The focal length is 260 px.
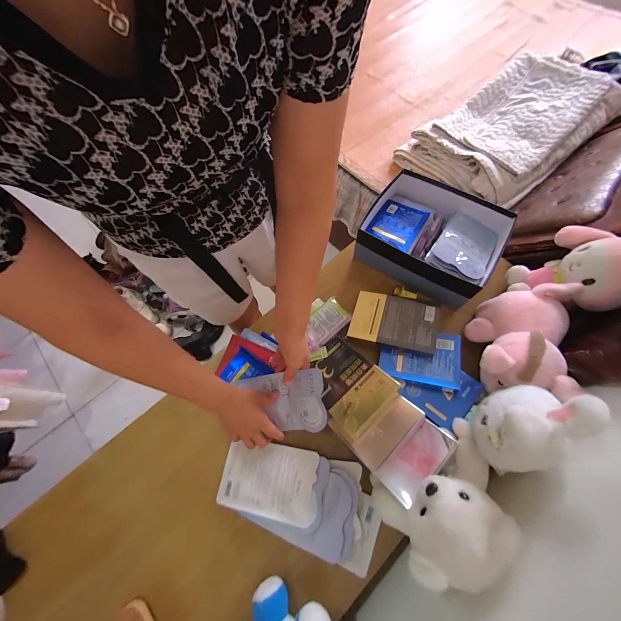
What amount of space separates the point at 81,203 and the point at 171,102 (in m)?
0.110

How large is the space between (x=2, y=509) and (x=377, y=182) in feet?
5.201

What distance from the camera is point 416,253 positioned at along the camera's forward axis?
65.5 centimetres

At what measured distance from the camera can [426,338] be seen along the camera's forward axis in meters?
0.536

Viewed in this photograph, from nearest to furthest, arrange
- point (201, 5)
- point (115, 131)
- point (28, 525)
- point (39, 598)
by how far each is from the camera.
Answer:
point (201, 5)
point (115, 131)
point (39, 598)
point (28, 525)

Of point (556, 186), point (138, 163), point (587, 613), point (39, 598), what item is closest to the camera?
point (138, 163)

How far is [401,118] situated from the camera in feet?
3.561

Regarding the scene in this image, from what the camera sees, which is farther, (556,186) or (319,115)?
(556,186)

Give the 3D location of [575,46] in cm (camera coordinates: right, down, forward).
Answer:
(115.5, -115.4, 113.7)

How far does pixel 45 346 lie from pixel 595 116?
2.305m

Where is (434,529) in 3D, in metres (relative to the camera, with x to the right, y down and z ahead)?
(0.154, 0.274, 0.326)

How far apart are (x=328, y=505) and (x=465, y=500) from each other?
0.230 meters

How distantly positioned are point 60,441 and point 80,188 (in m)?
1.289

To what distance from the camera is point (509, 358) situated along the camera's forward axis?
1.425 ft

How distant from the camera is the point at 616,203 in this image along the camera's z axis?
1.910 feet

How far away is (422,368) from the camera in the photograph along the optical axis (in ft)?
1.730

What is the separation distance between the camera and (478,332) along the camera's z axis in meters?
0.552

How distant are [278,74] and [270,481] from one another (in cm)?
58.0

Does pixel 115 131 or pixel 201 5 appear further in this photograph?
pixel 115 131

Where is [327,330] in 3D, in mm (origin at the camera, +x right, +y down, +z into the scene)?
(37, 45, 587)

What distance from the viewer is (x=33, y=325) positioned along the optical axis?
0.855 feet

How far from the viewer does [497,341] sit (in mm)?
498

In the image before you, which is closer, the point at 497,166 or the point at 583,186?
the point at 583,186
